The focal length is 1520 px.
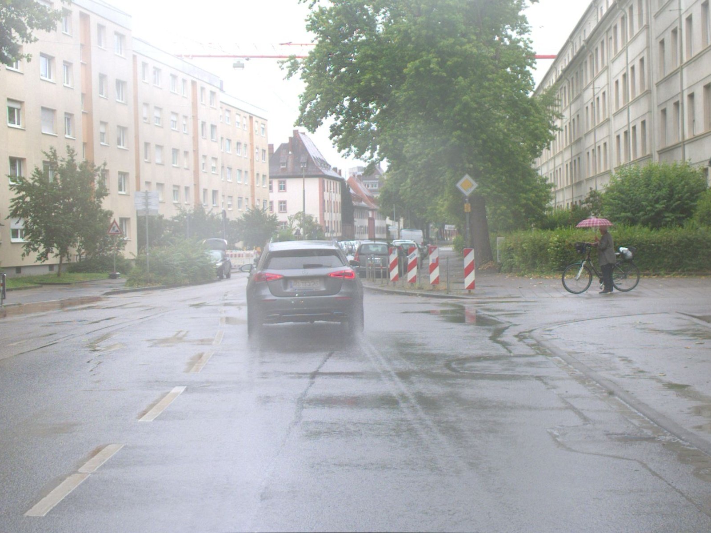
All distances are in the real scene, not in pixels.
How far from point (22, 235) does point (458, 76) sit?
2318 centimetres

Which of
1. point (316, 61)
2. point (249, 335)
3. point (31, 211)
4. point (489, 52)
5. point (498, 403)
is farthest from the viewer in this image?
point (31, 211)

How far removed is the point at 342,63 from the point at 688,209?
2254 centimetres

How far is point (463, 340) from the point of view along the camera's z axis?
37346 millimetres

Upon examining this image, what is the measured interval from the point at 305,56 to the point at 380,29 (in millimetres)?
3569

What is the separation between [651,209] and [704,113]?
15.4 m

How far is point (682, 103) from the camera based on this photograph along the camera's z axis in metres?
65.2

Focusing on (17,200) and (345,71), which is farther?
(17,200)

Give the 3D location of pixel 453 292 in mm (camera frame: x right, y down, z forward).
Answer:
(2575, 666, 40203)

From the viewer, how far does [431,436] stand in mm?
37293

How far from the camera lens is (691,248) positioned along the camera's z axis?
137ft

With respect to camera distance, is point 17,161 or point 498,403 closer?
point 498,403

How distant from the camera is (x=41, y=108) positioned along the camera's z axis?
75383 millimetres

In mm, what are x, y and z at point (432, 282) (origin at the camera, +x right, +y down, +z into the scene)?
(2169, 437, 42956)

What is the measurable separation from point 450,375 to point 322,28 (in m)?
21.5

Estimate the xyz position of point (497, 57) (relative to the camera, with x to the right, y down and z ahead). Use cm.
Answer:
(576, -847, 6204)

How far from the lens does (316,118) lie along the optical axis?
6778 cm

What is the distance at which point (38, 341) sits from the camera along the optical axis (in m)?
24.3

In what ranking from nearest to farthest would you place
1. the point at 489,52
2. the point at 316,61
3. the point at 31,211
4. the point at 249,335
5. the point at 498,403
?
the point at 249,335 < the point at 498,403 < the point at 489,52 < the point at 316,61 < the point at 31,211

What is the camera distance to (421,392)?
123 feet

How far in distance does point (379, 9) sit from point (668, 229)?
22679mm

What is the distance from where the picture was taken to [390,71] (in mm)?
63457

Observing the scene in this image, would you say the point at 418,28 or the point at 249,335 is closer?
the point at 249,335
